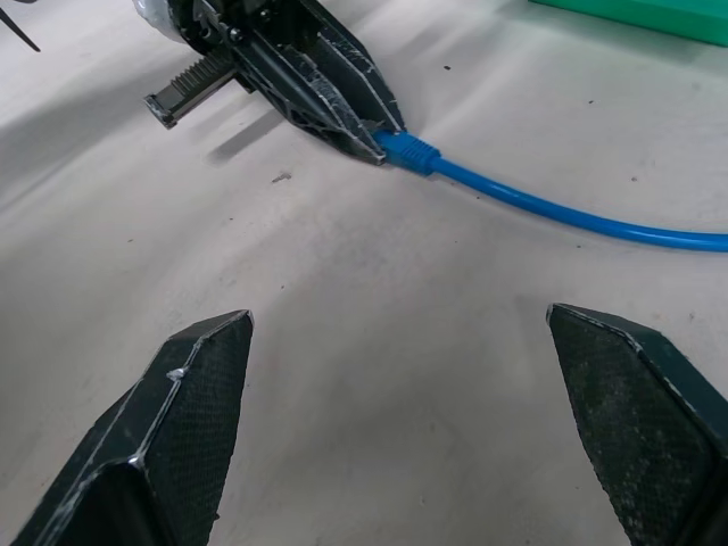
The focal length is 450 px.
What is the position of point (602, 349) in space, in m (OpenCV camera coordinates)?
(0.044, 0.014, 0.080)

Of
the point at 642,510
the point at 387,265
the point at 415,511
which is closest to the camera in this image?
the point at 642,510

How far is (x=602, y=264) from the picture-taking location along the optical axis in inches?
4.66

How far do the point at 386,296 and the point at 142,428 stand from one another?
0.264ft

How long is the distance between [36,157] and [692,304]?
0.289 m

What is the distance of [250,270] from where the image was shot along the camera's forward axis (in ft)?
0.491

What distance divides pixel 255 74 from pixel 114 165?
89mm

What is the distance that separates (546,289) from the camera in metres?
0.118

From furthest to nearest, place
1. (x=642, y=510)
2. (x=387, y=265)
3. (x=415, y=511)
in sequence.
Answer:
(x=387, y=265), (x=415, y=511), (x=642, y=510)

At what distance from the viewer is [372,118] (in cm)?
16.9

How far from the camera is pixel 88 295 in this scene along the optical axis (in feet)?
0.530

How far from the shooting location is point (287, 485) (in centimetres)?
10.4

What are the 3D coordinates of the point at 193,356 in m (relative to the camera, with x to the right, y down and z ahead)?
(-0.027, 0.013, 0.073)

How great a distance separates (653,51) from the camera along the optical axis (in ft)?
0.530

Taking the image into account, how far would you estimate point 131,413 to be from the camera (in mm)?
63

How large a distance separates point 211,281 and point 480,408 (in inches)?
3.76

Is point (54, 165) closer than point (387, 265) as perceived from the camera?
No

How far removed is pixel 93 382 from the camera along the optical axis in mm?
137

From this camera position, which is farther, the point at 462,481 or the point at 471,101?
the point at 471,101

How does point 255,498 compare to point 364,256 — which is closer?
point 255,498

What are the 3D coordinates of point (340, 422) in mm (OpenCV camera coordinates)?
(-4, 37, 110)

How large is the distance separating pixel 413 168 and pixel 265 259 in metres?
0.059

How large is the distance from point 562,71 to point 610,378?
0.438 ft
